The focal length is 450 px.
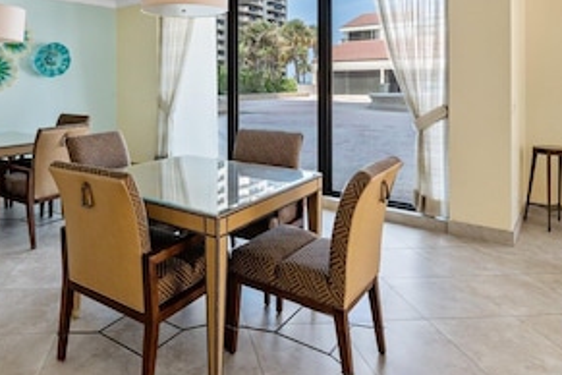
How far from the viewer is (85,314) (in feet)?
8.29

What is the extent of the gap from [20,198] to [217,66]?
2877 millimetres

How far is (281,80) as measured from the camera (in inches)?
193

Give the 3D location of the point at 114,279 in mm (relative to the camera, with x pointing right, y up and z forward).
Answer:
(-700, -362, 1865)

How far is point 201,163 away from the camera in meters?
2.97

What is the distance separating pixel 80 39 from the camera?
5.33 metres

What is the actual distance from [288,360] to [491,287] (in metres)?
1.55

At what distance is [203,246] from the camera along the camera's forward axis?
2.11m

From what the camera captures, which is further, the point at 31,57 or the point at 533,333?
the point at 31,57

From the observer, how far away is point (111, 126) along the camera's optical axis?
6.04 m

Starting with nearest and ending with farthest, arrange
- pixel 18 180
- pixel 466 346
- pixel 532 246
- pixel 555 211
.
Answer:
pixel 466 346 < pixel 18 180 < pixel 532 246 < pixel 555 211

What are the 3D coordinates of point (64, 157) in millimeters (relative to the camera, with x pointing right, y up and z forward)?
(-1833, 252, 3550)

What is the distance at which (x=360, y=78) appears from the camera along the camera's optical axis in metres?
4.48

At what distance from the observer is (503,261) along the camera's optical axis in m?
3.68

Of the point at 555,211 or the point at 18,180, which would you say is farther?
the point at 555,211

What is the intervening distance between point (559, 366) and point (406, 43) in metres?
2.58

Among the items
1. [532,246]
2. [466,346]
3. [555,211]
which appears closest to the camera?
[466,346]

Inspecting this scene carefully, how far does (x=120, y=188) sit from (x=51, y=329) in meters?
1.14

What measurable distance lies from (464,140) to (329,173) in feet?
4.30

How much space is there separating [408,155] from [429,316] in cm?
192

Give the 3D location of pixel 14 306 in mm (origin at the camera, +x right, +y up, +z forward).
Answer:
(-1534, -665, 2502)

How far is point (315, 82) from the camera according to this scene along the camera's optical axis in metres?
4.65

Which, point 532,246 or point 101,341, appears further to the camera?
point 532,246
